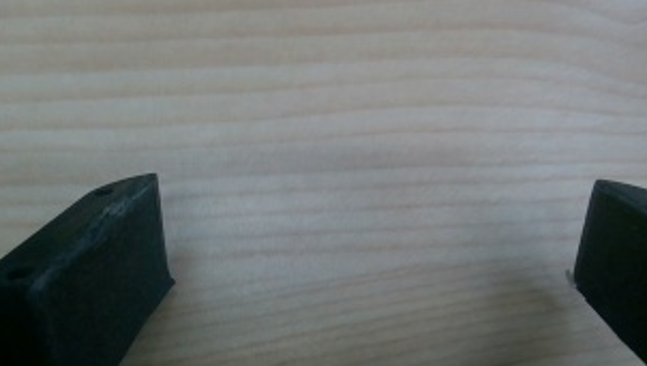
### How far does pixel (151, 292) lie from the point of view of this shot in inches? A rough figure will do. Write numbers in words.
Three inches.

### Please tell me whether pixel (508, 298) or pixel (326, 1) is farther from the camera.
Pixel (326, 1).

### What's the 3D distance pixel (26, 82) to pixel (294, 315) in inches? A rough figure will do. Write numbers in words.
Four inches.

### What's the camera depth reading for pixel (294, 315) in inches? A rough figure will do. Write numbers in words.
Four inches.

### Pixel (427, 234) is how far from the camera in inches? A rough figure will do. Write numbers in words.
Four inches.

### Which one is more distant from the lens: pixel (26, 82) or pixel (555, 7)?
Pixel (555, 7).

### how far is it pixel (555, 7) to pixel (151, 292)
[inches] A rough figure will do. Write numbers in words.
Six inches.

